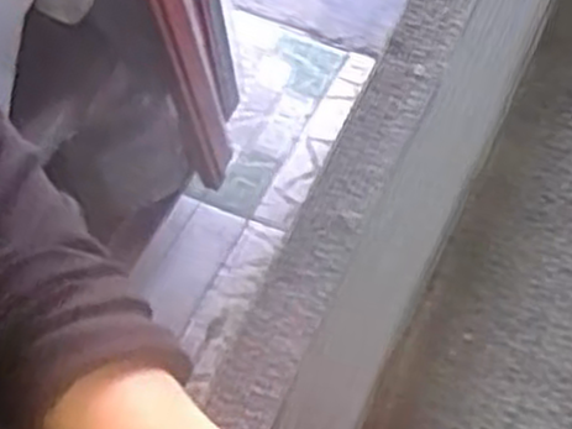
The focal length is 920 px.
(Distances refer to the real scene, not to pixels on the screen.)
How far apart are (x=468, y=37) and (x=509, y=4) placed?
4.2cm

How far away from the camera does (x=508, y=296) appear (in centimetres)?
49.9

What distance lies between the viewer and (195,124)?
1384mm

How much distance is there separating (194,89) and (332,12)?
556 mm

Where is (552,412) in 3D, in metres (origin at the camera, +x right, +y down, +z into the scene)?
(0.137, 0.103, 0.466)

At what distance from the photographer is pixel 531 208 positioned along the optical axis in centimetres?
52.3

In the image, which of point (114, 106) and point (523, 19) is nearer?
point (523, 19)

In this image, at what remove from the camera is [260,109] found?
170.0cm

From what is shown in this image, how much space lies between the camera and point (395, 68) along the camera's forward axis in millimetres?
580

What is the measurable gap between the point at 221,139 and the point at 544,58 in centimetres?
94.0

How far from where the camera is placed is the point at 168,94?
51.35 inches

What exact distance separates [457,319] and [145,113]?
2.893ft

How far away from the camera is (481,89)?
0.56m

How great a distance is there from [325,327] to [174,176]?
0.98 m

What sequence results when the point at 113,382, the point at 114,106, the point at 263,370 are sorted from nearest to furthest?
the point at 113,382, the point at 263,370, the point at 114,106

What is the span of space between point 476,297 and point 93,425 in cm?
23.6

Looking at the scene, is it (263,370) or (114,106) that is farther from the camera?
(114,106)

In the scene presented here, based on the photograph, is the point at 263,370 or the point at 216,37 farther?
the point at 216,37

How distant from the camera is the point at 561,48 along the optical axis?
0.58m

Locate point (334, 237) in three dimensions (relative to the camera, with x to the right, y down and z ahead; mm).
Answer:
(28, 13, 530)

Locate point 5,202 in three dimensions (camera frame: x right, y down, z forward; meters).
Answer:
(-0.108, -0.006, 0.392)

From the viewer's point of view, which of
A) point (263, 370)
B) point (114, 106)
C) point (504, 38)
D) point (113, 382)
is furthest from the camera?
point (114, 106)

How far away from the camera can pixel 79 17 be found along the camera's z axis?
116.1cm
